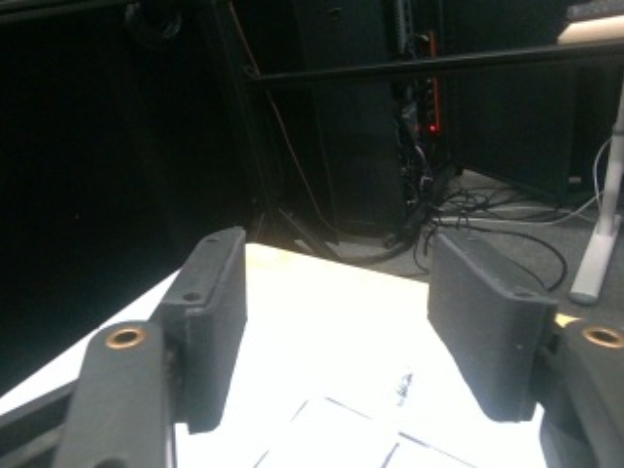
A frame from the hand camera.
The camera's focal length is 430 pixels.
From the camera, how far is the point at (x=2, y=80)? about 0.833 m
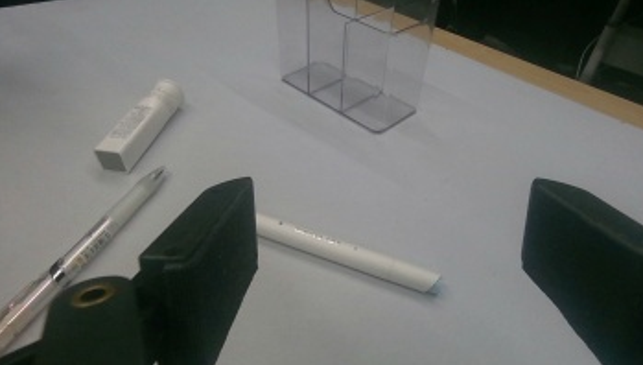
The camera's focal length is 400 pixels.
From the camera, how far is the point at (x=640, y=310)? about 0.063 m
